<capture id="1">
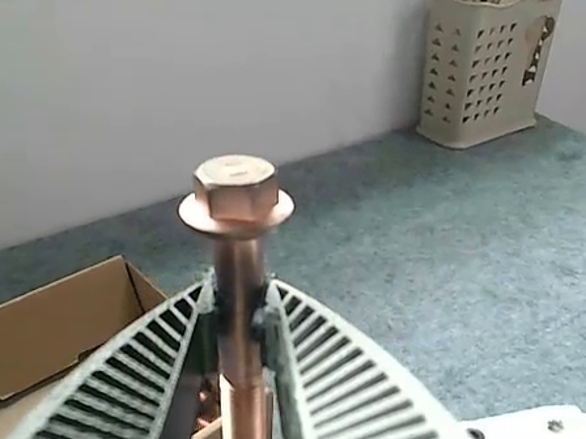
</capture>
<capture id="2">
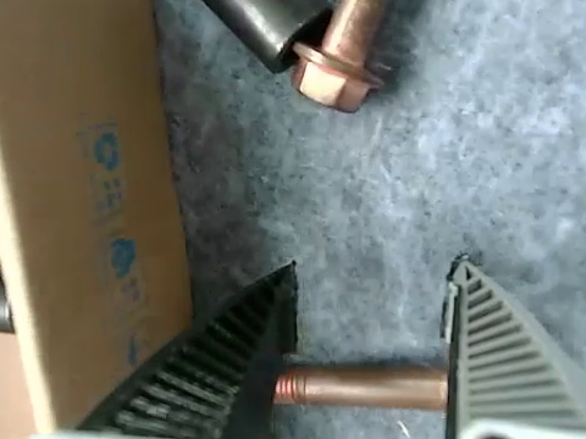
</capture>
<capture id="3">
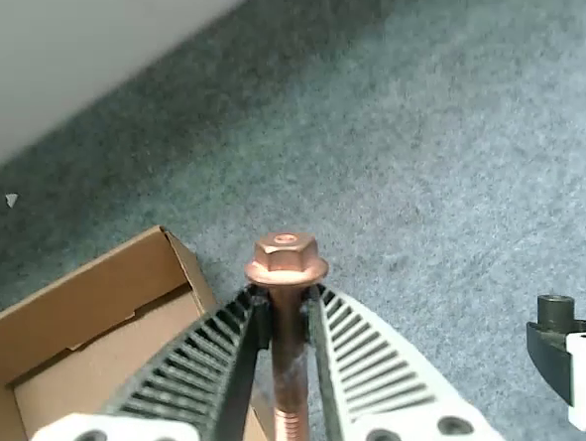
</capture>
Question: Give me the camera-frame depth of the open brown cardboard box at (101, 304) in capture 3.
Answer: approx. 29.6 centimeters

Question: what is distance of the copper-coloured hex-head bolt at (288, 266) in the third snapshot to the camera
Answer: approx. 12.3 centimeters

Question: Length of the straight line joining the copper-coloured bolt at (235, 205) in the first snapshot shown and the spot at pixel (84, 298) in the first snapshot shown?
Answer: approx. 29.7 centimeters

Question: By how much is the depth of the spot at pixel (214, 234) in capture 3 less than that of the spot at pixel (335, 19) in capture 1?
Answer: 25.1 centimeters

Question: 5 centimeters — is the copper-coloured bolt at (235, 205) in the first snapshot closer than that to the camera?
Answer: nope

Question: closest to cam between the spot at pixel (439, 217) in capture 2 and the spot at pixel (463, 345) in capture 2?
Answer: the spot at pixel (463, 345) in capture 2

